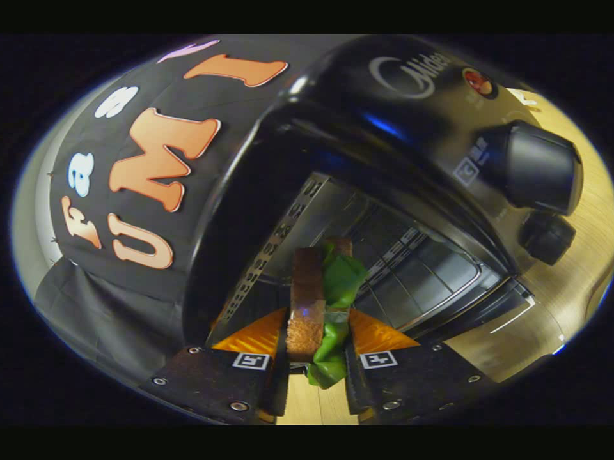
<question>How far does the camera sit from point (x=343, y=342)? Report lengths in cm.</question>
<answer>About 9.1cm.</answer>
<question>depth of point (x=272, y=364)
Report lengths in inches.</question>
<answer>That's 2.7in.</answer>
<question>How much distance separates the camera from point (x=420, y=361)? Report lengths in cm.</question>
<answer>Somewhere near 5.6cm.</answer>
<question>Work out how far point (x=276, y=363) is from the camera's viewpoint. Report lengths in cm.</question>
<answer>It's roughly 7.4cm from the lens.</answer>
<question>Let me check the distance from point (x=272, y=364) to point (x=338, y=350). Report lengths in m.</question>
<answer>Around 0.038m, point to point.</answer>
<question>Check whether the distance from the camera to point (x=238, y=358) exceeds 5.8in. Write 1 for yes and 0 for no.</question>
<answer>0</answer>
